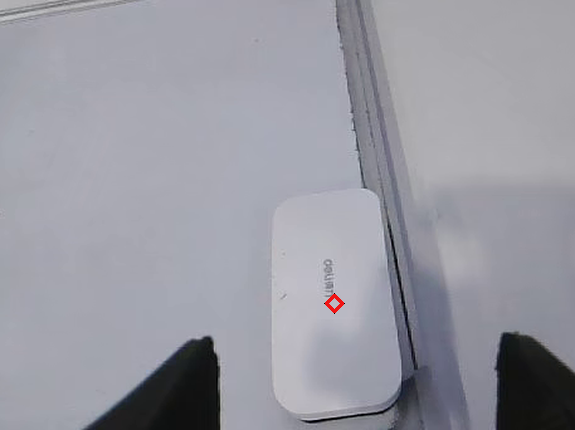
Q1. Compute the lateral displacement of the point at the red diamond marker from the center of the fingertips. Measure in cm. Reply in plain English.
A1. Best guess: 0.7 cm left.

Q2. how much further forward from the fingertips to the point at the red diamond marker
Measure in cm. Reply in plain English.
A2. Something like 15.5 cm.

